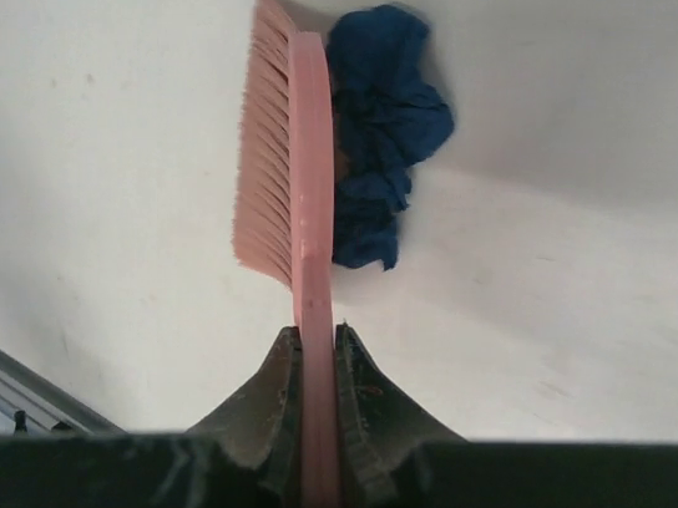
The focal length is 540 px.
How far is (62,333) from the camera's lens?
40.4cm

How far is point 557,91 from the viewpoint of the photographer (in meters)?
0.17

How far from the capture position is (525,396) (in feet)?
0.70

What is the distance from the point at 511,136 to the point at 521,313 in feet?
0.22

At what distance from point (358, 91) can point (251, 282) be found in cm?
12.1

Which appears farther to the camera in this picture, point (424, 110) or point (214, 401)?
point (214, 401)

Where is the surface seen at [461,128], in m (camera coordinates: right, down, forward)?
(0.042, -0.044, 0.189)

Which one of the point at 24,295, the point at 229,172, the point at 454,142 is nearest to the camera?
the point at 454,142

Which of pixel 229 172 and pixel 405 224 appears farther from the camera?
pixel 229 172

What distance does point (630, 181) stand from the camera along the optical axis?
16.8 centimetres

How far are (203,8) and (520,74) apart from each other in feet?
0.44

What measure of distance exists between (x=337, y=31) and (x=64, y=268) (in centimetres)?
27.4

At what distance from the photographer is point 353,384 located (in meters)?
0.10

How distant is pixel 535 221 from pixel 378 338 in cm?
9.0

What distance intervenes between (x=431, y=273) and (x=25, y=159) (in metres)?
0.28

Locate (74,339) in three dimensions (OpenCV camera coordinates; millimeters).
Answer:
(-202, 64, 398)

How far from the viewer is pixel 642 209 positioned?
169mm

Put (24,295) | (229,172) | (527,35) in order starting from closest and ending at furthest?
1. (527,35)
2. (229,172)
3. (24,295)

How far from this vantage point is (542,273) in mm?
193

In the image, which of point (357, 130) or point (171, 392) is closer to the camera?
point (357, 130)

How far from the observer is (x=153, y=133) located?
271 mm

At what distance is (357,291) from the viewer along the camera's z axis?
0.787ft

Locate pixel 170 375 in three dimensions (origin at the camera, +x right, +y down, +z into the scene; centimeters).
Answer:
(-11.1, 7.9, 34.5)
